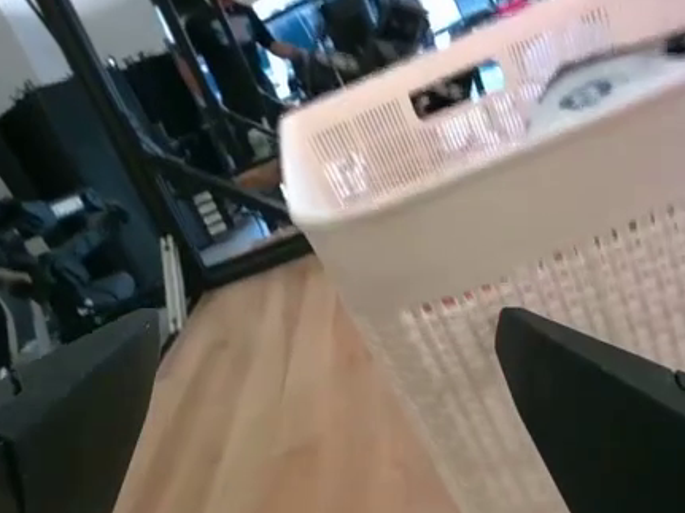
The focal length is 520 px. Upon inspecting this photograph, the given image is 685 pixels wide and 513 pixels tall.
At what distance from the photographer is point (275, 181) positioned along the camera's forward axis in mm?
1835

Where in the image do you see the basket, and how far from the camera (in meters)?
(550, 204), 0.116 meters

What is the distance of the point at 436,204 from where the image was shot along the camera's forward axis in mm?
113

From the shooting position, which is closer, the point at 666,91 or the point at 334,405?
the point at 666,91

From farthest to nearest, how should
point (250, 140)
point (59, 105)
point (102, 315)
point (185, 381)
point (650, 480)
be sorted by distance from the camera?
point (59, 105) → point (250, 140) → point (102, 315) → point (185, 381) → point (650, 480)

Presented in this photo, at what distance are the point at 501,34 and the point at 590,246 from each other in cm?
35.3

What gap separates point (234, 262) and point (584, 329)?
715mm

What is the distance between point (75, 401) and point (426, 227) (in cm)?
7.7

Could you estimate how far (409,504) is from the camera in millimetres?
305

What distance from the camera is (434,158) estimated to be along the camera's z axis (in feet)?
1.343

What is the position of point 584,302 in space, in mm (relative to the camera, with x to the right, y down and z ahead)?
(56, 11, 126)

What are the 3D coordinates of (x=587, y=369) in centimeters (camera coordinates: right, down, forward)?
(3.8, 1.8, 8.4)

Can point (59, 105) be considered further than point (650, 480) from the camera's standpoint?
Yes

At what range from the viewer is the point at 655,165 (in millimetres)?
115

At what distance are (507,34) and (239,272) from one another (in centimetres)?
50.8

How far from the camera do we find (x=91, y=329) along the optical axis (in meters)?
0.821

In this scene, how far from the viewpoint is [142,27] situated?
3.633 meters

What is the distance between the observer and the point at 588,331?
0.129 metres
